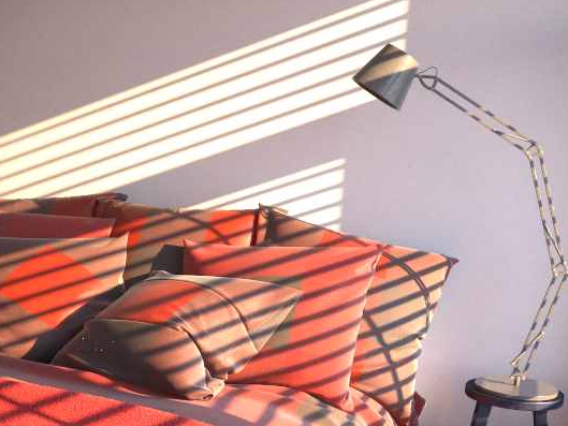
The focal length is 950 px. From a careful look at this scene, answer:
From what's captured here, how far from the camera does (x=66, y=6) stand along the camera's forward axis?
4.01m

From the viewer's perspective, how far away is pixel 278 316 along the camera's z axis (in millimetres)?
3056

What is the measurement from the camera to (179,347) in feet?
9.21

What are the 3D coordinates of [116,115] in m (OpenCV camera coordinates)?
(-0.69, -0.40, 3.99)

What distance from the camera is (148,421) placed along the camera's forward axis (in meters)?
2.25

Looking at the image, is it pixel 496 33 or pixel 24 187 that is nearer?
pixel 496 33

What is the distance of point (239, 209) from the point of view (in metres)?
3.69

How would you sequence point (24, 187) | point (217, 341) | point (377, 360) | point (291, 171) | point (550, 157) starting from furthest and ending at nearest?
point (24, 187) → point (291, 171) → point (550, 157) → point (377, 360) → point (217, 341)

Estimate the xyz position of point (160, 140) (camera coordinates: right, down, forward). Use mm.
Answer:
(-507, -296, 3951)

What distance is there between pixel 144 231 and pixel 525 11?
1.62 m

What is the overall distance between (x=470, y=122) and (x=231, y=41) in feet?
3.25

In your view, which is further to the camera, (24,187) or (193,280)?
(24,187)

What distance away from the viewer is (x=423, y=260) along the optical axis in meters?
3.53

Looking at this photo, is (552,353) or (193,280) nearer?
(193,280)

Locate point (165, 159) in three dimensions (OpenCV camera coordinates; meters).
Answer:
(-0.49, -0.22, 3.95)

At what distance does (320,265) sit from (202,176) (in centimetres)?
90

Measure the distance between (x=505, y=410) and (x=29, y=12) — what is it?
2531 millimetres

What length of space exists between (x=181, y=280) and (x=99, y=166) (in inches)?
44.1

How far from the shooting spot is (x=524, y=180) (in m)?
3.61

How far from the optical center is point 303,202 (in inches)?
150

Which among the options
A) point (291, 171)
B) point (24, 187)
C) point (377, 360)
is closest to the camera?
point (377, 360)

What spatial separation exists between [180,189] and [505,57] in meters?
1.36

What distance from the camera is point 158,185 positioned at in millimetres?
3964
